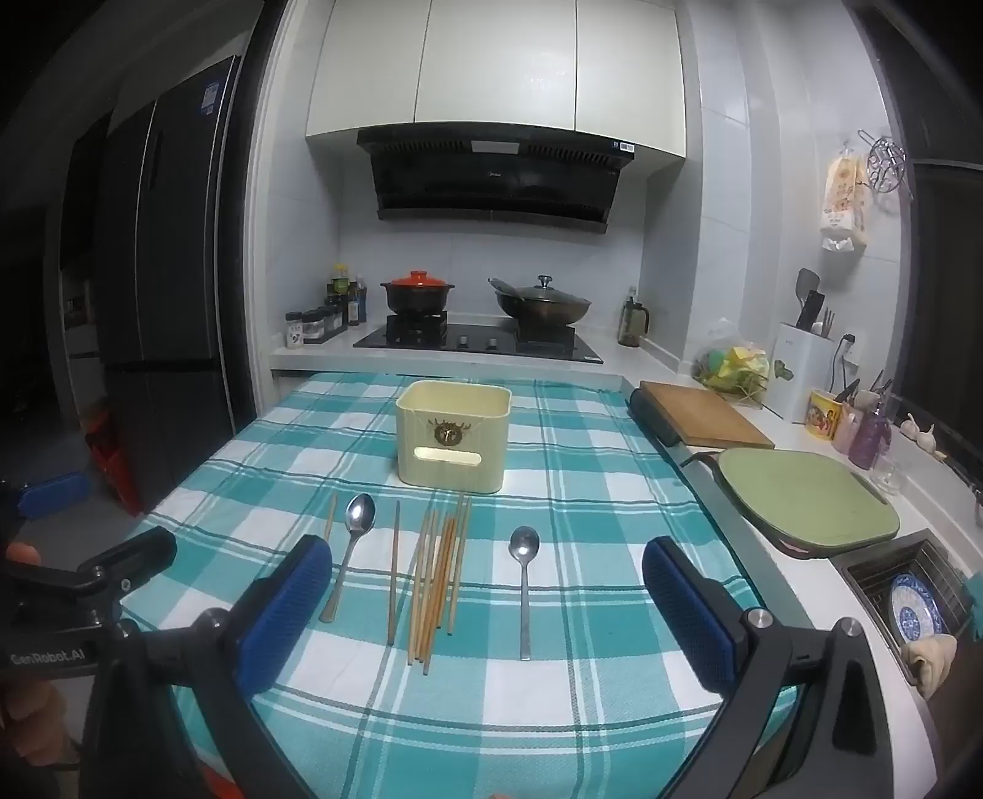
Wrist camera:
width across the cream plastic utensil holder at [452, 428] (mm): 154
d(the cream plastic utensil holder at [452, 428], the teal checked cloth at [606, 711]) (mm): 384
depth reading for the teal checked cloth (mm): 242
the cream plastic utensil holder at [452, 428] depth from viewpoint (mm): 504
